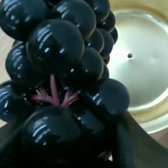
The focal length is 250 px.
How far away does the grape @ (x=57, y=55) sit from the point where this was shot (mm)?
91 mm
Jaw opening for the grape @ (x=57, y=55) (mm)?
21 mm
